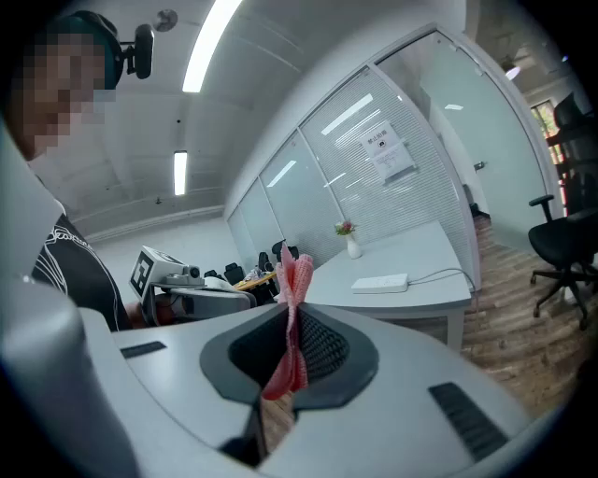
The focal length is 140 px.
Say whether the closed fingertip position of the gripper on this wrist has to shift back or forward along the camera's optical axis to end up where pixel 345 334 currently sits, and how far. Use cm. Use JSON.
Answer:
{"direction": "back", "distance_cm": 4.3}

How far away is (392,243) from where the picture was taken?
0.994 metres

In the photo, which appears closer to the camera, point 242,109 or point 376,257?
point 376,257

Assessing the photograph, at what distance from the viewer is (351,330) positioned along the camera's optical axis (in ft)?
0.221

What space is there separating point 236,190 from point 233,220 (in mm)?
1014

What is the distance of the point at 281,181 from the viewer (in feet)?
7.061

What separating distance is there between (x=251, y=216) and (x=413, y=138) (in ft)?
9.820

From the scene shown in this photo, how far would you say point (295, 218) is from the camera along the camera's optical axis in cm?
214.0

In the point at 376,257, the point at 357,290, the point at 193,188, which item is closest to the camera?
the point at 357,290

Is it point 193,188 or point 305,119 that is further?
point 193,188

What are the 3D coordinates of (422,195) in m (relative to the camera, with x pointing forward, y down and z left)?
(0.961, -0.343, -1.115)

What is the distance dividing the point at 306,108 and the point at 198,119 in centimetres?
201.9

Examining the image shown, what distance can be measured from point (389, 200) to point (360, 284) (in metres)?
1.023

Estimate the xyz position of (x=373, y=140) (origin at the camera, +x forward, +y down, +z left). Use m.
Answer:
(1.115, -0.915, -0.757)

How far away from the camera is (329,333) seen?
0.071 meters

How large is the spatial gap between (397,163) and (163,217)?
466.4 cm

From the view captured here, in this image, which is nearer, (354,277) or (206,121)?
(354,277)

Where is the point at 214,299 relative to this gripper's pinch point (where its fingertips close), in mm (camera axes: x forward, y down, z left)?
(30, 19, 83)

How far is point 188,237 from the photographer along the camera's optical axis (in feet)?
11.798

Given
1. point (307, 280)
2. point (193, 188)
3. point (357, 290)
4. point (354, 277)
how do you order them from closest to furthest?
point (307, 280)
point (357, 290)
point (354, 277)
point (193, 188)

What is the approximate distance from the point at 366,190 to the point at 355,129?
665 mm

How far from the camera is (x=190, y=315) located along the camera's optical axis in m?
0.121

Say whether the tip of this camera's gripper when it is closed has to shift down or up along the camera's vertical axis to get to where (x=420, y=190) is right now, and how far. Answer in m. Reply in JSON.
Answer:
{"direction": "up", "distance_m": 0.437}

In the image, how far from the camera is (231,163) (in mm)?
3153

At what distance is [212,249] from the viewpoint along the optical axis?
386.9 centimetres

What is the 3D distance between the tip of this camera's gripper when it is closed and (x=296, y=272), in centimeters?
2.5

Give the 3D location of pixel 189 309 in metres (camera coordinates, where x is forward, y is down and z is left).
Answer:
(0.123, 0.083, 0.117)
